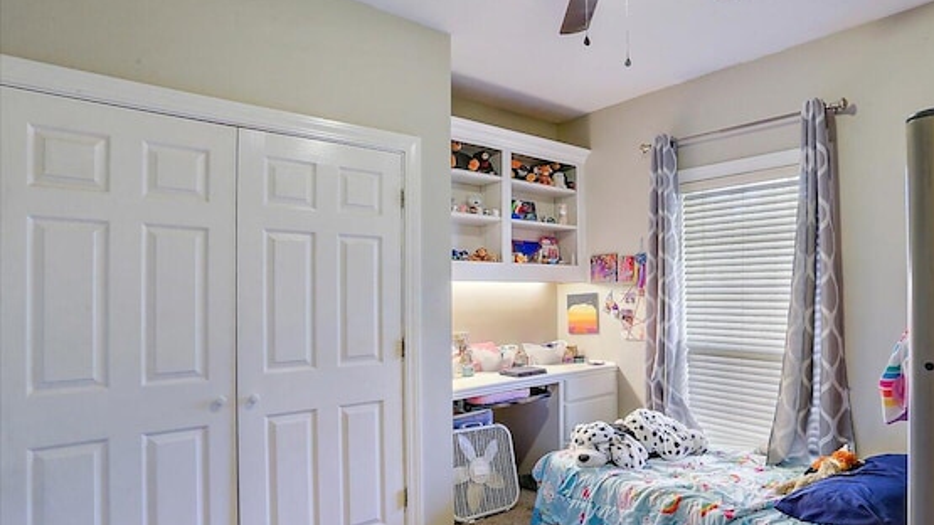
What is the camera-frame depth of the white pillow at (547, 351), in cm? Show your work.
Edge pixels: (524, 351), (567, 348)
Actual size across the line of sight ~ 31.0 cm
Size in pixels = sqrt((567 - 524)**2 + (351 - 348)**2) = 43 px
Focal length ~ 580 px
Distance from the camera = focal length * actual size / size in pixels = 580 * 31.0 / 43 = 418.1 cm
